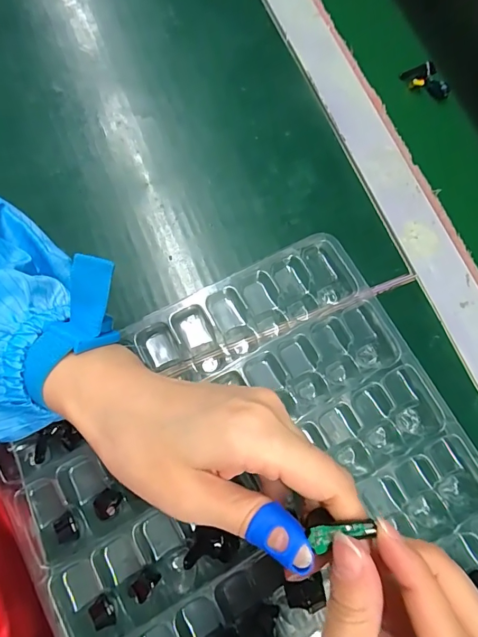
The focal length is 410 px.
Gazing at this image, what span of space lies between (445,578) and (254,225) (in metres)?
0.239

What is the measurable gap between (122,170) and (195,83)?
0.317 ft

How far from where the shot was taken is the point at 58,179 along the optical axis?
30.9 centimetres

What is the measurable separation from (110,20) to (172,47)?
6.1 centimetres

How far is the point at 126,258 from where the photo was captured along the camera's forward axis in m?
0.298

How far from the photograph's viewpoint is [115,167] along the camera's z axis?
312 mm

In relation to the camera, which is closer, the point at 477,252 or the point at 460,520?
the point at 460,520

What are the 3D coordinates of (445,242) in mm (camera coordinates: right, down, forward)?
(157, -58, 311)

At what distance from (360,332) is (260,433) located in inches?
5.68

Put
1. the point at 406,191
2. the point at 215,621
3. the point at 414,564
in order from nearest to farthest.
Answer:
the point at 414,564, the point at 215,621, the point at 406,191

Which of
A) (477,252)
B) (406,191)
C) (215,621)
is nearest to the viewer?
(215,621)

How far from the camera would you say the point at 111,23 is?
0.348 m

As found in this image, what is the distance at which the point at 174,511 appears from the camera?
0.162m

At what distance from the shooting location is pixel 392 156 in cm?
32.8

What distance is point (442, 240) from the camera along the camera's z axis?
1.023ft

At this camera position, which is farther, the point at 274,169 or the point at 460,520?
the point at 274,169

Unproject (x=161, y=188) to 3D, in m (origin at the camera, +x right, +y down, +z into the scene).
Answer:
(-0.059, -0.099, 0.311)

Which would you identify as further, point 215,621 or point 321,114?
point 321,114

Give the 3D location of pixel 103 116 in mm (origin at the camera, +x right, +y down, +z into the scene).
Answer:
(-106, -158, 320)

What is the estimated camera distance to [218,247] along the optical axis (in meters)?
0.303

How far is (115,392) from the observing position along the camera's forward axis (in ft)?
0.604

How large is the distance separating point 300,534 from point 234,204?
0.759ft

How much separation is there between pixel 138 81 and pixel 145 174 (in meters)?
0.084
